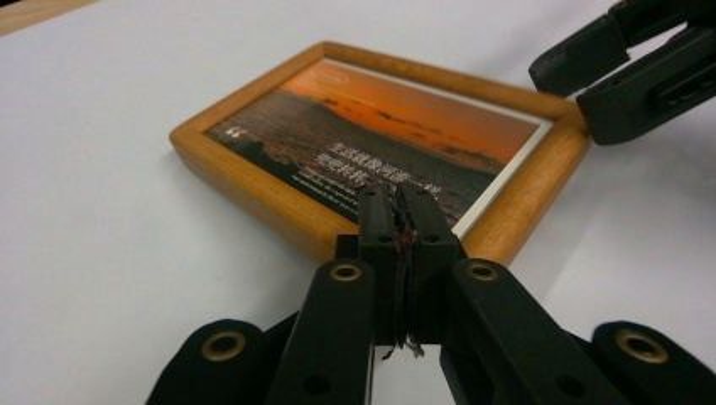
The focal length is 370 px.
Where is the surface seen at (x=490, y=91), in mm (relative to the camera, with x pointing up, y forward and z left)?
(55, 182, -66)

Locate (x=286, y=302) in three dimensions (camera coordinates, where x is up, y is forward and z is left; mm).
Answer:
(-45, 165, 32)

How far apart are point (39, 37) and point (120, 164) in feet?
0.510

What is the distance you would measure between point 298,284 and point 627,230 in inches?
6.86

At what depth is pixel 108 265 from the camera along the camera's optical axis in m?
0.171

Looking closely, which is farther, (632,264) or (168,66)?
(168,66)

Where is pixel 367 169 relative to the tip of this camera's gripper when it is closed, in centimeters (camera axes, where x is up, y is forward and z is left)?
(2.2, 4.7, 0.6)

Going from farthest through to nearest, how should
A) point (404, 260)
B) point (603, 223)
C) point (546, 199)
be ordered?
point (603, 223) > point (546, 199) > point (404, 260)

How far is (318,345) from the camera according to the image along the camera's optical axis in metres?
0.055

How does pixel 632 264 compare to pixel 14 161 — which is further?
pixel 14 161

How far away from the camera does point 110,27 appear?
0.278 meters

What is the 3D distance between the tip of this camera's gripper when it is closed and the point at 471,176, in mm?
57

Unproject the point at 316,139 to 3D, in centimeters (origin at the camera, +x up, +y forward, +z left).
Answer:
(3.1, 17.8, 2.0)

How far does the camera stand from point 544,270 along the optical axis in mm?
178

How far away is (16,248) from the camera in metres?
0.174

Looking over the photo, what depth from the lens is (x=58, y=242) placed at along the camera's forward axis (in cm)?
17.7

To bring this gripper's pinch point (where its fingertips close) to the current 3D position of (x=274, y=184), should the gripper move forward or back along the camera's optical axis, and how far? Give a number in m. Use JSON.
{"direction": "forward", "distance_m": 0.044}

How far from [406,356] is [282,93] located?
5.94 inches

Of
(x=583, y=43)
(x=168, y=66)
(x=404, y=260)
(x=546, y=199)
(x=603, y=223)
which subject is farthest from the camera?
(x=168, y=66)

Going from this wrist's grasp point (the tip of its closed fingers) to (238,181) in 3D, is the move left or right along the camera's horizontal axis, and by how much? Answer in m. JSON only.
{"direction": "left", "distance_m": 0.062}

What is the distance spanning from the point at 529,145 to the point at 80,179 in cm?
23.0

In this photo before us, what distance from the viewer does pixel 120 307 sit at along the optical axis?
160 millimetres

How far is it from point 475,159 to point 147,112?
200mm

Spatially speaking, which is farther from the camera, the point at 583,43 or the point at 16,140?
the point at 16,140

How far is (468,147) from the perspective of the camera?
6.44 inches

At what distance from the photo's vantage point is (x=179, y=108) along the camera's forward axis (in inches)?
9.11

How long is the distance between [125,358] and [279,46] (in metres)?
0.222
